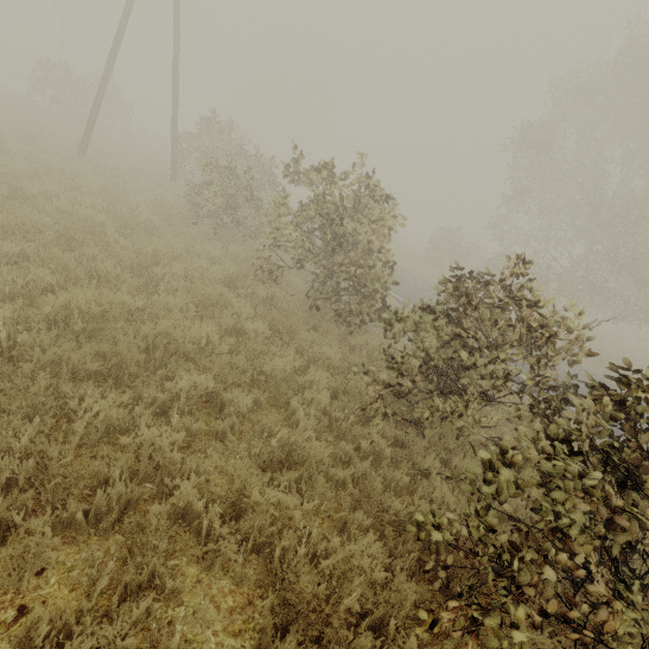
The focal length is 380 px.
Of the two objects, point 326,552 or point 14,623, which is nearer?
point 14,623

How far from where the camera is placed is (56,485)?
2973 millimetres

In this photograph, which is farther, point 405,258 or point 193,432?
point 405,258

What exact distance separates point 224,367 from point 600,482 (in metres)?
3.91

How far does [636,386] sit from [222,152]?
1853cm

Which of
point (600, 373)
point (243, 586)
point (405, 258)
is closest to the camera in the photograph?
point (243, 586)

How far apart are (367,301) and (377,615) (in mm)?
5755

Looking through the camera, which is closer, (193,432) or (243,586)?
(243,586)

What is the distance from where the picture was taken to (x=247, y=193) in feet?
38.3

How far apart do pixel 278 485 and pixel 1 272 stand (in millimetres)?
5030

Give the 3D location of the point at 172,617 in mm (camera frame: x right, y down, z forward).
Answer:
(-1056, 2039, 2717)

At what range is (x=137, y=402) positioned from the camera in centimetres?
430

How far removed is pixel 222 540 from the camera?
3199mm

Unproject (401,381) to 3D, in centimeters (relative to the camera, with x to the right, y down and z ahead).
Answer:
(160, 116, 781)

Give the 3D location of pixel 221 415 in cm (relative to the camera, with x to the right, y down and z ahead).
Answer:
(-120, 106, 449)

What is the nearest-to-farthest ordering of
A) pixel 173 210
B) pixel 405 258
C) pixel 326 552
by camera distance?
pixel 326 552
pixel 173 210
pixel 405 258

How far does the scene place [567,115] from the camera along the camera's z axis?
21790 mm

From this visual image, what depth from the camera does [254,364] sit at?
566 cm

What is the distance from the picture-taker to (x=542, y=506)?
105 inches

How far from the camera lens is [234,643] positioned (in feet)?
8.89

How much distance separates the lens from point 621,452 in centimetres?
270

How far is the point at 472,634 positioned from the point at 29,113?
84.8 ft

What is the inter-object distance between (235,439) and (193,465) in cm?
88
